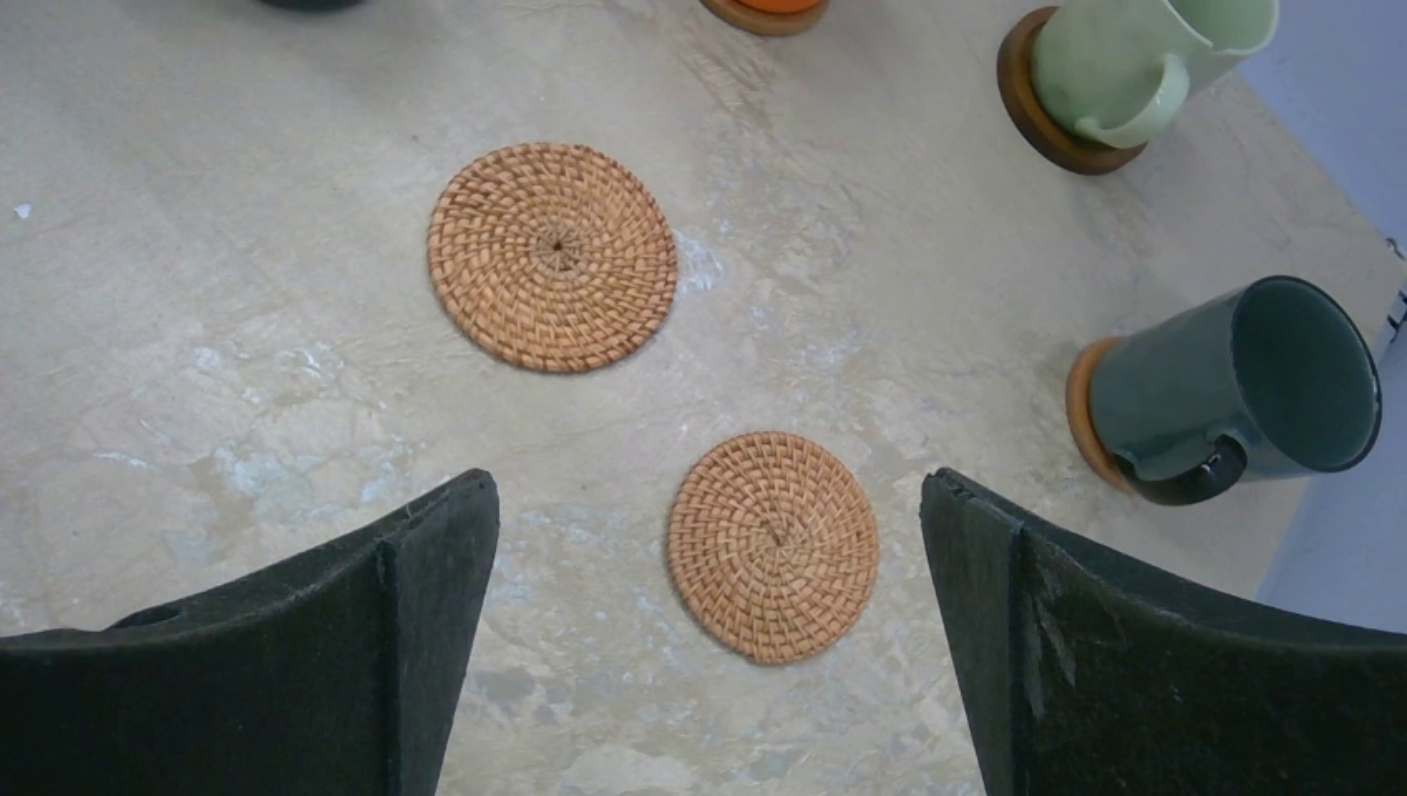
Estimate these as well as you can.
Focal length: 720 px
the wicker coaster at (555,269)_width (millimetres):
106
